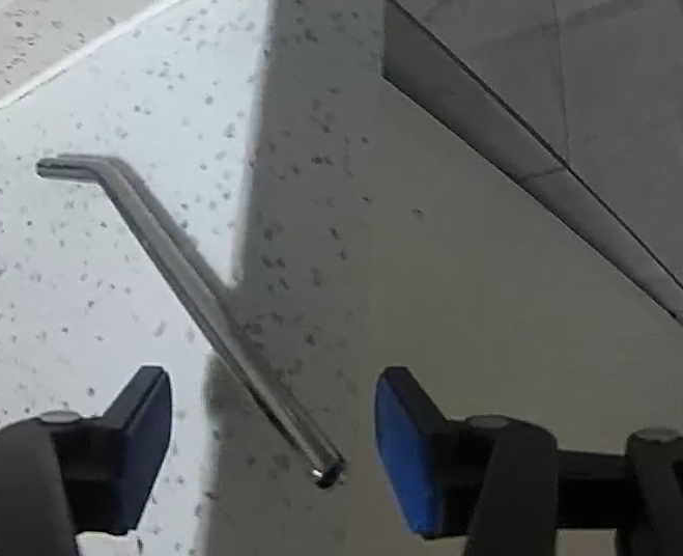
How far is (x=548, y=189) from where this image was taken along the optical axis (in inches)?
16.05

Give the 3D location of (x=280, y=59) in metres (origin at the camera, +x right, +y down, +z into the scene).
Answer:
(-0.017, -0.062, 0.216)

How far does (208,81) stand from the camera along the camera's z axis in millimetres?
225

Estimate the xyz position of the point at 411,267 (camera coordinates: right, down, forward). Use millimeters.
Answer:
(27, -4, 304)

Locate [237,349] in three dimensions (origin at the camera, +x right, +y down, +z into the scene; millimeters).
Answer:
(-25, 17, 190)

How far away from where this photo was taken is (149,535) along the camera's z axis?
186mm

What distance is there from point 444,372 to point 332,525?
0.395 feet

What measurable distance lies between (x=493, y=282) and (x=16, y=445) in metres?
0.294

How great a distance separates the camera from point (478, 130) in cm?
35.1

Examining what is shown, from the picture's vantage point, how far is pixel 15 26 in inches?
10.64

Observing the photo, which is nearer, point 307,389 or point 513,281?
point 307,389

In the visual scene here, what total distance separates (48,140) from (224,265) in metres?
0.132

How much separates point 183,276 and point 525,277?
23.1cm

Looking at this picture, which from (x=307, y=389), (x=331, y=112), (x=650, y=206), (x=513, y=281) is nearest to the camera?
(x=307, y=389)

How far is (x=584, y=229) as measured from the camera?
0.458m

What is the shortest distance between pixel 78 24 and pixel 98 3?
0.055ft

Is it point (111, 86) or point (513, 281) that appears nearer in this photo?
point (111, 86)

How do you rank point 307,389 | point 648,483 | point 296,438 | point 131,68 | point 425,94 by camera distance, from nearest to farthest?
point 648,483 < point 296,438 < point 307,389 < point 131,68 < point 425,94

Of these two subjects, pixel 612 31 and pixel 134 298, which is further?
pixel 612 31

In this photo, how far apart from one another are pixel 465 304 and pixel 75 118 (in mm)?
178

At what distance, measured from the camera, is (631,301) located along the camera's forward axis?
539 millimetres

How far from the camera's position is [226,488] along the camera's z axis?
180mm

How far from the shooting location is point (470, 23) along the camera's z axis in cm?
32.1
